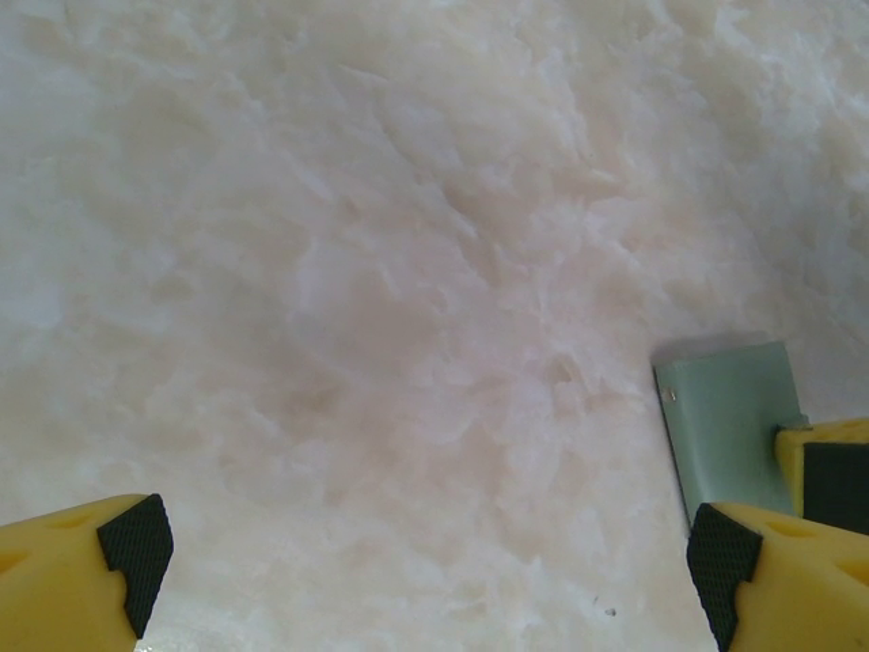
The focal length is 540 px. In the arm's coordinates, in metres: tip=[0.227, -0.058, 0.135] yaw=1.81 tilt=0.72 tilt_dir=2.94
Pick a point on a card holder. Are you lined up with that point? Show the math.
Card holder: pixel (727, 423)
Spot straight below the gripper: (317, 471)
Gap right in the image ≈ 0.192 m
Gap up in the image ≈ 0.020 m
Image right, in the arm's axes = (cos(yaw), sin(yaw)) = (cos(1.81), sin(1.81)) = (-0.237, 0.972)
Image up, in the arm's axes = (-sin(yaw), cos(yaw)) = (-0.972, -0.237)
Move = gap right × image right + gap up × image up = 0.192 × (-0.237, 0.972) + 0.020 × (-0.972, -0.237) = (-0.065, 0.182) m
Target = tip + move = (0.227, -0.058) + (-0.065, 0.182) = (0.162, 0.124) m
Length of the move = √((-0.065)² + 0.182²) = 0.193 m
Lined up (within 0.02 m)? 0.193 ≥ 0.02, so no
